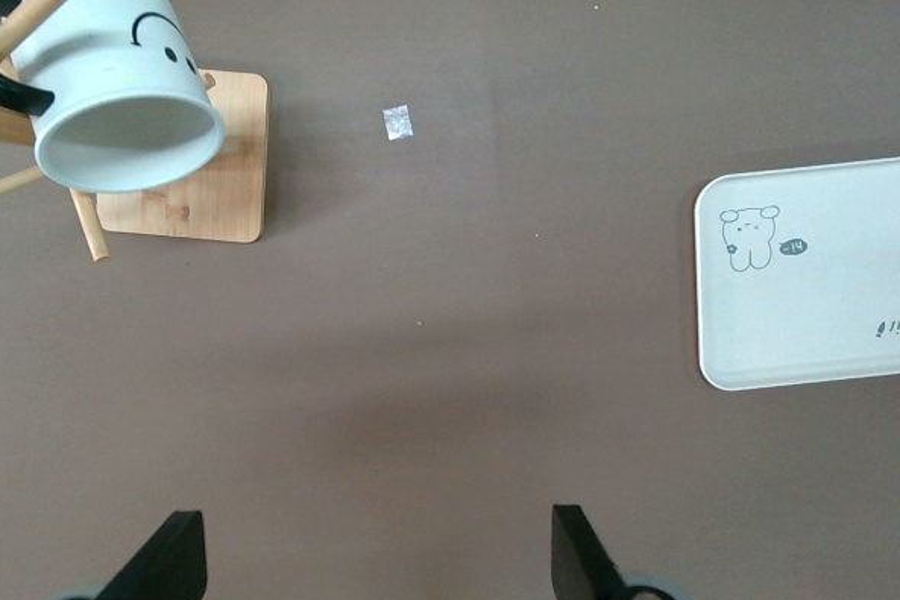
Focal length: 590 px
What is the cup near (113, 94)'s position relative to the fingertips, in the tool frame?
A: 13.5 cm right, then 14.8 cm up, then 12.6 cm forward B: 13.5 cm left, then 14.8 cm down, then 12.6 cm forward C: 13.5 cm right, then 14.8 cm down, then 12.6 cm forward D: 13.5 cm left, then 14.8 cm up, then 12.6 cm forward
D: 13.5 cm left, then 14.8 cm up, then 12.6 cm forward

